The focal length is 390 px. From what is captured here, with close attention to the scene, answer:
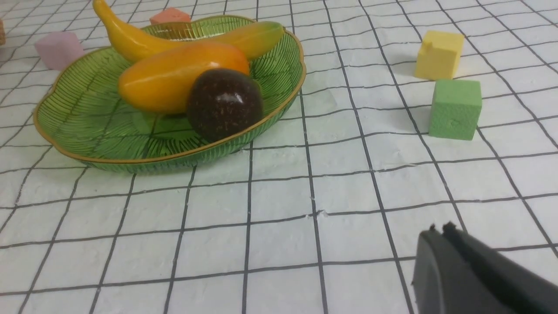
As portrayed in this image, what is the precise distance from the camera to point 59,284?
0.262 meters

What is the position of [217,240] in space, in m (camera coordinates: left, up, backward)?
(0.049, -0.053, -0.273)

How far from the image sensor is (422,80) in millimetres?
384

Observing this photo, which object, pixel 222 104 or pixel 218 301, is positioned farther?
pixel 222 104

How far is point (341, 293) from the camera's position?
0.235m

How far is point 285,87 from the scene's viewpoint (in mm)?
391

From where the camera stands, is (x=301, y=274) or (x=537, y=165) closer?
(x=301, y=274)

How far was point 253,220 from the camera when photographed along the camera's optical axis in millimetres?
282

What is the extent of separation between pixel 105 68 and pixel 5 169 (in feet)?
0.477

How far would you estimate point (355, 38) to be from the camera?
46.5cm

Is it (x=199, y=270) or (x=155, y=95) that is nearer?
(x=199, y=270)

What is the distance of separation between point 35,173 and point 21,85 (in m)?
0.191

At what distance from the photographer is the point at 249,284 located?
0.807 ft

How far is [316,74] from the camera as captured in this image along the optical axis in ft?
1.374

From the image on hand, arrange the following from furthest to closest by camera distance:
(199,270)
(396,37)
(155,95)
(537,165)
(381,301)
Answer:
(396,37)
(155,95)
(537,165)
(199,270)
(381,301)

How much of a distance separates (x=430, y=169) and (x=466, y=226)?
0.182ft

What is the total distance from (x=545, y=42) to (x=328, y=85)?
0.231 meters

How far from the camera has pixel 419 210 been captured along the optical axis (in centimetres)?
27.3

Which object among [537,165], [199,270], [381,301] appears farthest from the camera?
[537,165]

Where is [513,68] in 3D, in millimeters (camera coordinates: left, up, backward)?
(-218, 93, -383)

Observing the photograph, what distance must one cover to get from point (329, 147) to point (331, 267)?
11.5 cm

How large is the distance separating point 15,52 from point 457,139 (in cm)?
58.0

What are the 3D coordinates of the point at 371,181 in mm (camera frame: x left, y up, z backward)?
(-63, -13, -298)
